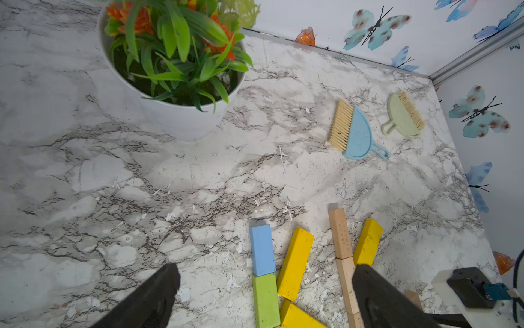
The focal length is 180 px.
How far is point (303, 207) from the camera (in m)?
0.31
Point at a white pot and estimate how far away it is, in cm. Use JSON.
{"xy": [181, 121], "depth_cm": 18.6}
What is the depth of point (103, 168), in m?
0.23
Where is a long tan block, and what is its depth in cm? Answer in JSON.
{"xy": [337, 215], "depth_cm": 31.7}
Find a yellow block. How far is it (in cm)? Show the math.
Location: (292, 272)
Endpoints: (284, 261), (305, 267)
Size in pixels = √((305 - 284)² + (267 - 261)²) = 22 px
Real size ≈ 3.4 cm
Depth = focal length × real size / size in pixels = 180 × 3.4 / 22 = 27.8 cm
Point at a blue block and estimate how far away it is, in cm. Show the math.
Location: (262, 253)
Endpoints: (252, 251), (273, 249)
Size in pixels = √((273 - 252)² + (251 - 249)²) = 21 px
Real size ≈ 3.0 cm
Depth = focal length × real size / size in pixels = 180 × 3.0 / 21 = 25.7 cm
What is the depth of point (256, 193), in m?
0.29
